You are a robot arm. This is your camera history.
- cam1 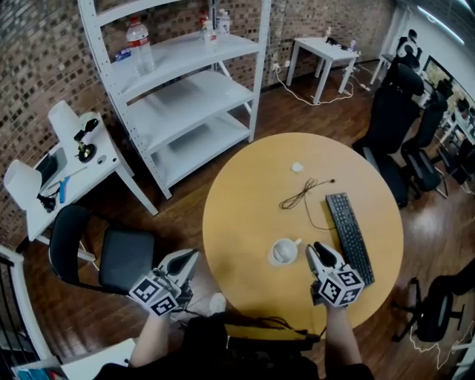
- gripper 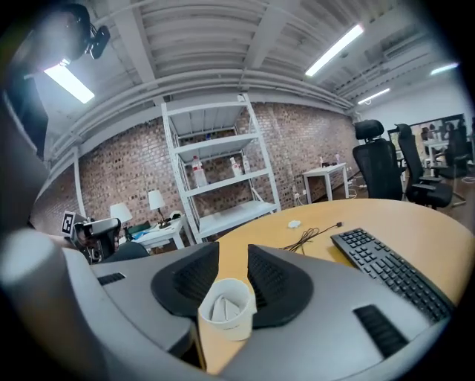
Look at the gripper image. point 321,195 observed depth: 2.16 meters.
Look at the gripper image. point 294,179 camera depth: 1.97 meters.
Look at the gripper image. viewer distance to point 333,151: 2.31 meters.
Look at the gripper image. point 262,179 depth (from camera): 1.81 meters.
